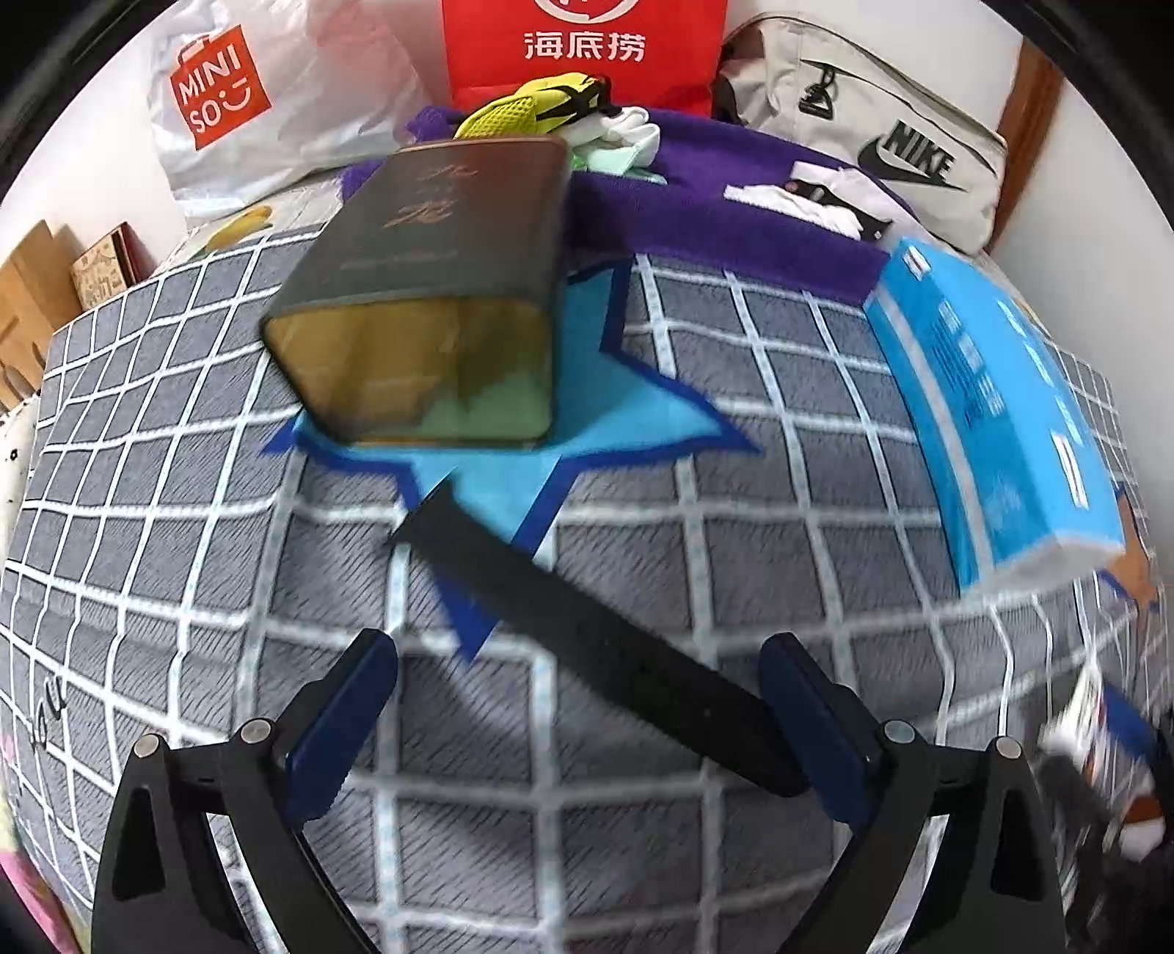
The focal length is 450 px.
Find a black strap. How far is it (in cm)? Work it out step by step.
Pixel: (625, 664)
Opposite edges: (585, 682), (629, 620)
Size in the image = √((629 − 585)² + (682 − 620)²) = 76 px
Physical size ≈ 1.9 cm
Distance from the camera = focal length × physical size / size in the image = 450 × 1.9 / 76 = 11.2 cm
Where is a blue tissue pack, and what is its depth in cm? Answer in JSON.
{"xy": [952, 359], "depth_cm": 12.4}
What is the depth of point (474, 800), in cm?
9.2
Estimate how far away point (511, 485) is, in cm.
13.4
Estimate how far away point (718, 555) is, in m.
0.12
